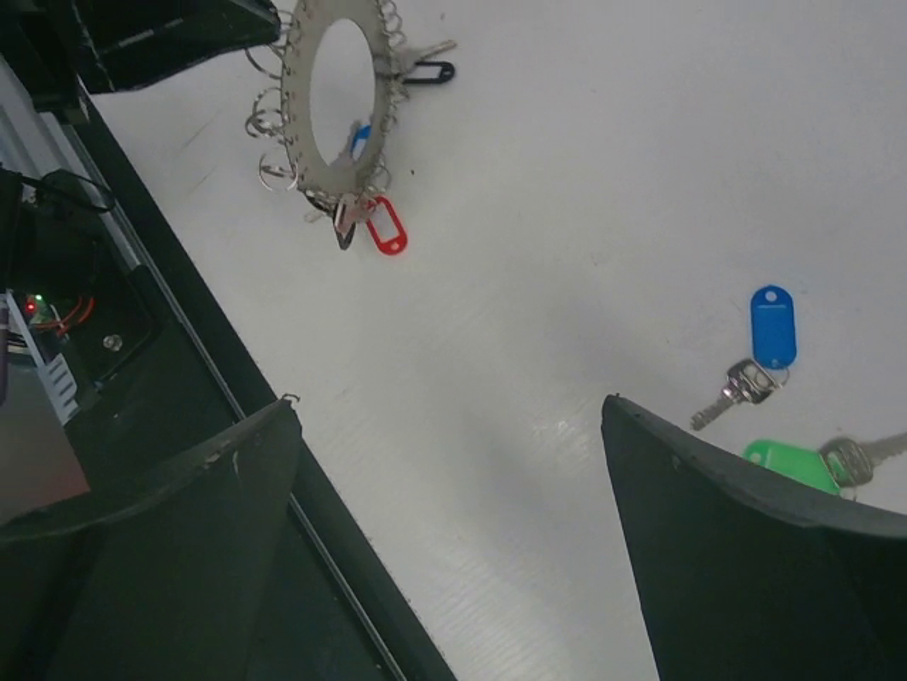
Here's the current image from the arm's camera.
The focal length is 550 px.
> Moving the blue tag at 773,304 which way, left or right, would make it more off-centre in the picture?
right
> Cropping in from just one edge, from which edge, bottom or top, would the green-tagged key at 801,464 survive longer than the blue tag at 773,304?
top
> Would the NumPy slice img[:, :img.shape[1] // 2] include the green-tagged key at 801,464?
no
